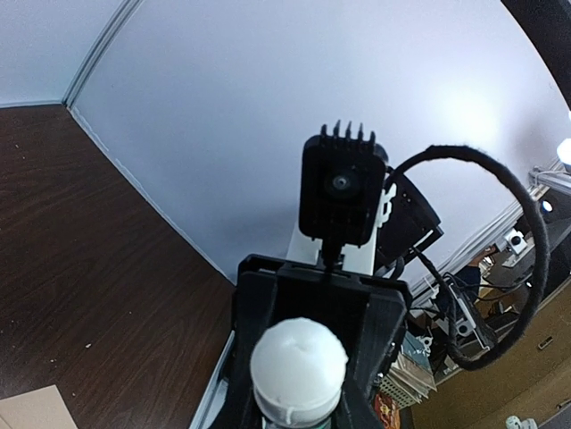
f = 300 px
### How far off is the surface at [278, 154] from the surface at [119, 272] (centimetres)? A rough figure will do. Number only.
40

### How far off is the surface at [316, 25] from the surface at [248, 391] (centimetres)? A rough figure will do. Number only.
66

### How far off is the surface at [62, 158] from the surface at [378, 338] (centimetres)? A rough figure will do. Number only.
66

